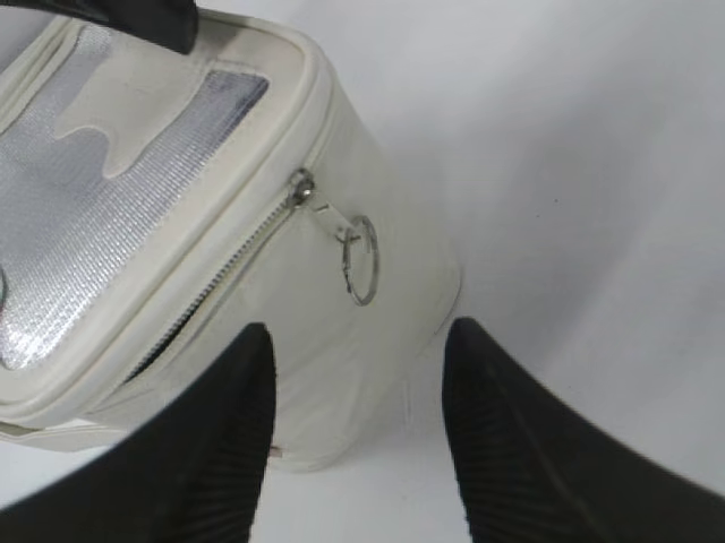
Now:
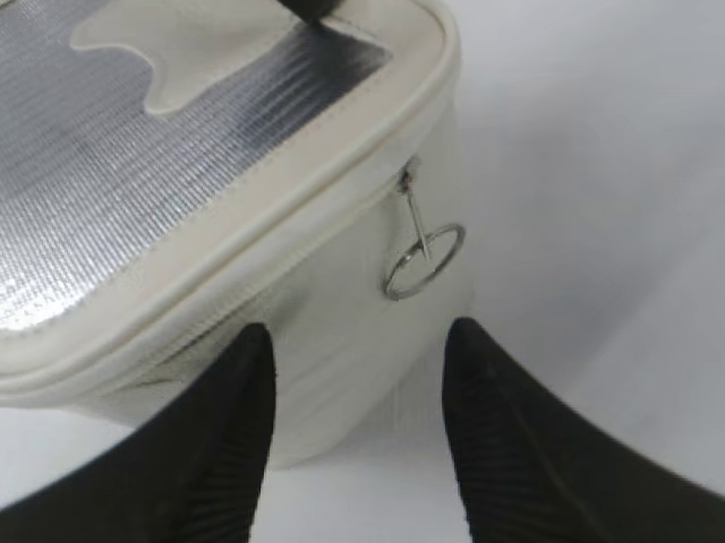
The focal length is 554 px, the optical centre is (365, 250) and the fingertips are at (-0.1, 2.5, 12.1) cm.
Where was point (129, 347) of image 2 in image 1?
[101, 363]
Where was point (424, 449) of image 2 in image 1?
[437, 444]
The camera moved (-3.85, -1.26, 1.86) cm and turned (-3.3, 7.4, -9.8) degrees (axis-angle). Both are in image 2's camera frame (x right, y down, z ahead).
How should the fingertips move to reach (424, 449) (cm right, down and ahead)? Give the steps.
Same point in image 1: (437, 444)
Lens distortion: small
Without the rotation = (437, 444) rotated by (3.3, -7.4, 9.8) degrees = (334, 411)
Parallax in x = 334 - 424 = -90 px
Pixels from centre = 334 - 365 = -31 px
Depth = (focal length · move right - pixels from centre · move ahead) / parallax = (554 · (-3.85) - (-31) · 1.86) / (-90) = (-2132.9 - (-57.66)) / (-90) = -2075.24 / (-90) = 23.1 cm
Right of the camera = (x - centre x) · depth / focal length = (424 - 365) · 23.1 / 554 = 2.5 cm
Down from the camera = (y - centre y) · depth / focal length = (449 - 250) · 23.1 / 554 = 8.3 cm
Offset = (right, down, depth) - fingertips = (2.5, 8.3, 23.1) - (-0.1, 2.5, 12.1) = (2.6, 5.8, 11.0) cm
Would the fingertips close on that exact spot? no
